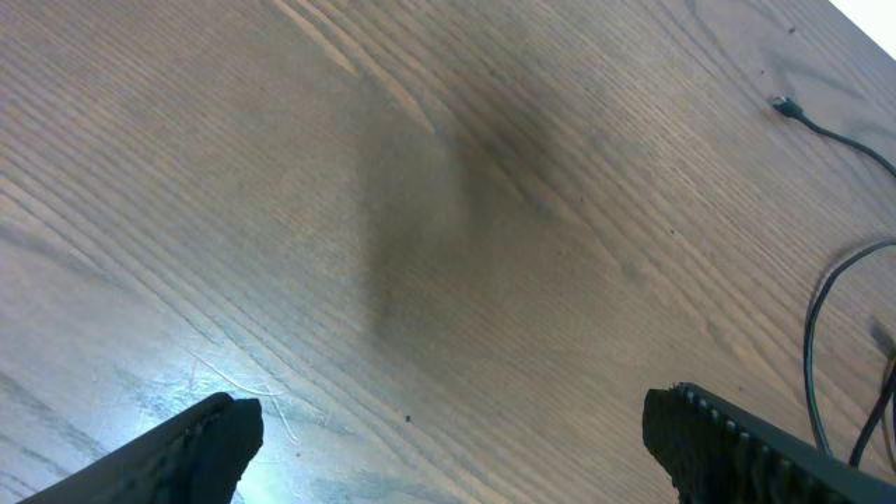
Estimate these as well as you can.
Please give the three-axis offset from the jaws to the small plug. right by 277 millimetres / up by 18 millimetres / forward by 325 millimetres
